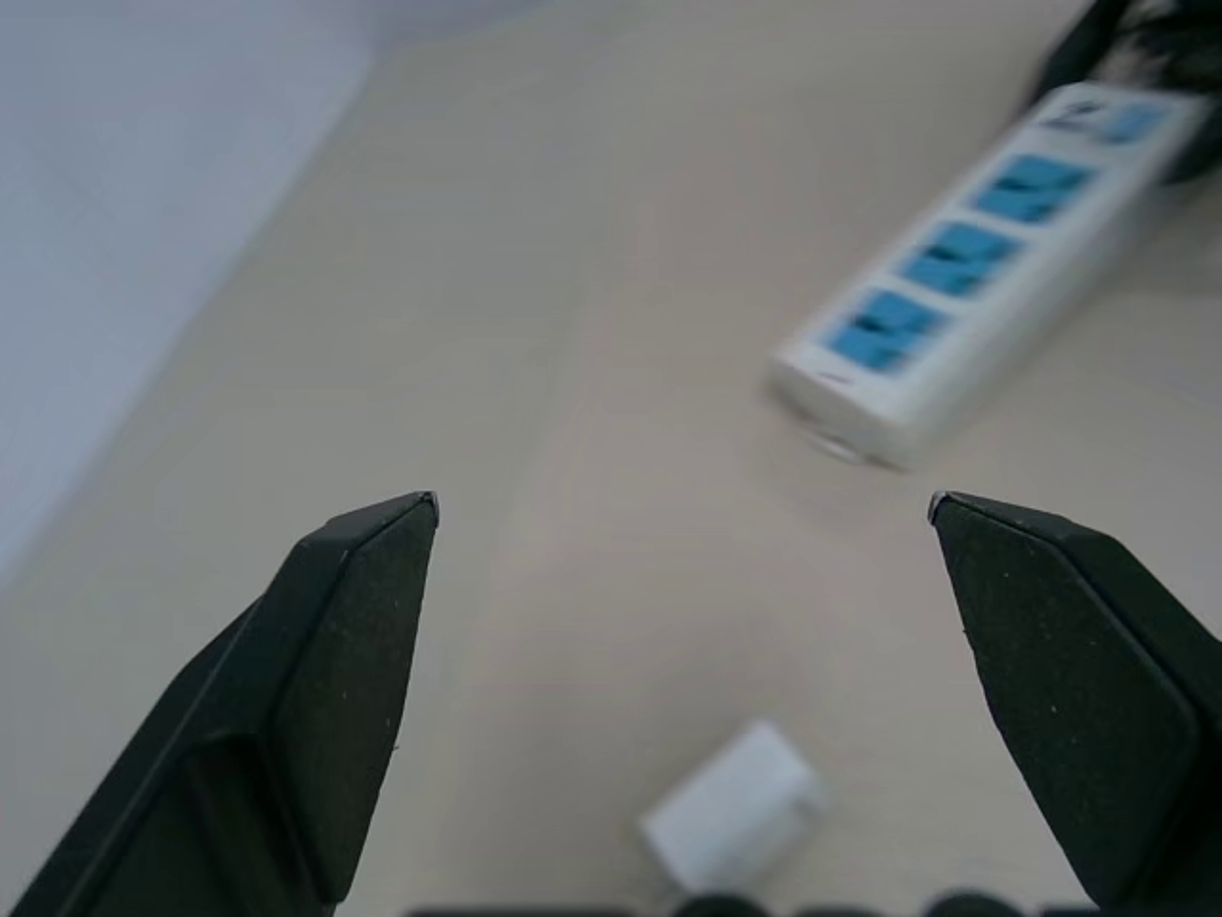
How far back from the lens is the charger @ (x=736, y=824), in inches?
8
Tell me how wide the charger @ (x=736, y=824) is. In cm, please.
3
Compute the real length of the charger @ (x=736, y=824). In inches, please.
2
